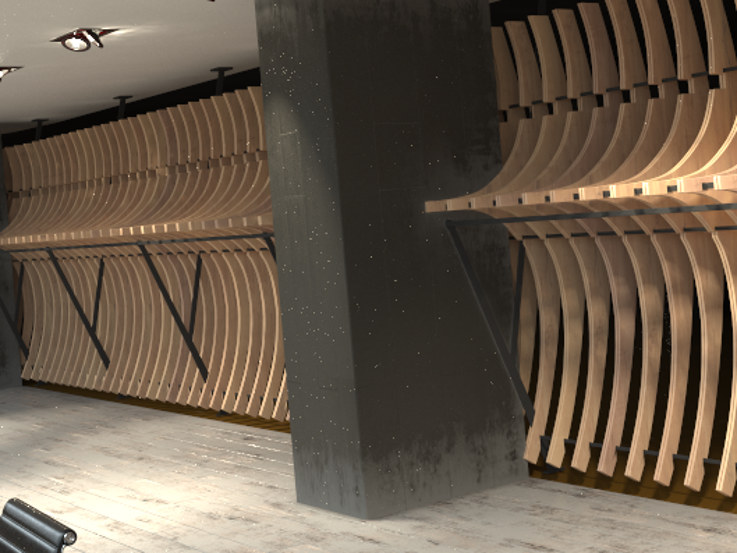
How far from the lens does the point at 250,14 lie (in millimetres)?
7407

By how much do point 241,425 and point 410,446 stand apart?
318 cm

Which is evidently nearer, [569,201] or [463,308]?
[569,201]

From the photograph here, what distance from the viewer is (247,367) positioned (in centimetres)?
938

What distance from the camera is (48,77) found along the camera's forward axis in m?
9.51

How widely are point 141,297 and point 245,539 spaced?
5.36m

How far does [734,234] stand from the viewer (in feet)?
19.3

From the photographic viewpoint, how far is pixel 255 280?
30.9 feet

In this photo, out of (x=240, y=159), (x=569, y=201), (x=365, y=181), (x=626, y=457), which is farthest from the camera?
(x=240, y=159)

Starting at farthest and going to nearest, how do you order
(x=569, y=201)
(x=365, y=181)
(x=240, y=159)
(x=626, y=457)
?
(x=240, y=159)
(x=626, y=457)
(x=365, y=181)
(x=569, y=201)

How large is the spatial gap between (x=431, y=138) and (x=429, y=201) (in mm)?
330

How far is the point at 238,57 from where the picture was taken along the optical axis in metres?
9.35

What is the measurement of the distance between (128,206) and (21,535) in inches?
304

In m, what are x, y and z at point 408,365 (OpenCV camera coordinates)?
(0.21, 0.45, 6.37)

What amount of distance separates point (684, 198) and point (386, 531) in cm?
210

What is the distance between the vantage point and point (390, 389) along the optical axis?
248 inches

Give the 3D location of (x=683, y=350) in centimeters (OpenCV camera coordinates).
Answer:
(156, 36, 621)

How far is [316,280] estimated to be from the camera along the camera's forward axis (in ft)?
20.8

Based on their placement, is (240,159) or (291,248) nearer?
(291,248)

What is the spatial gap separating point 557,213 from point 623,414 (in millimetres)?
1091

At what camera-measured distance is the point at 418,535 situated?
5845mm

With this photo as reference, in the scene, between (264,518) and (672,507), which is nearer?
(672,507)

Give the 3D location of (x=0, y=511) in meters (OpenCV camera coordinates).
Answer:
(-2.09, 1.34, 7.04)
